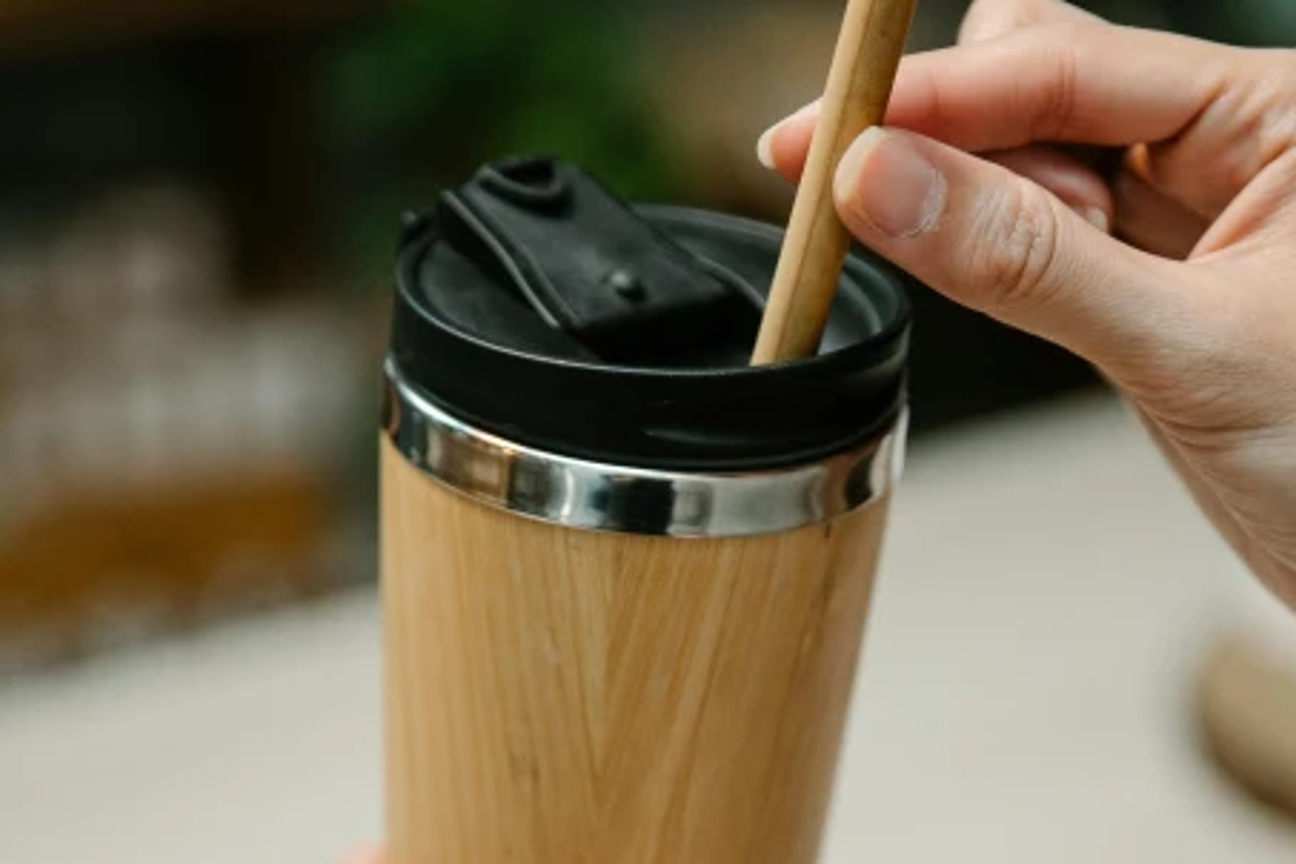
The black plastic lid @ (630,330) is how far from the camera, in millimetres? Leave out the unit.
601
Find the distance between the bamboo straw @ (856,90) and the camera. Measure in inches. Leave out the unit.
23.2
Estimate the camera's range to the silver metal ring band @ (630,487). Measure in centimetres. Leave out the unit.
57.4
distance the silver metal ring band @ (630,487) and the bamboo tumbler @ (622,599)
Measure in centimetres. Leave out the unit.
2.1
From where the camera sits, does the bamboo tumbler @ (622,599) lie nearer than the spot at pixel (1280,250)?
yes
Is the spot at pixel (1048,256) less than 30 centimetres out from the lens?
no
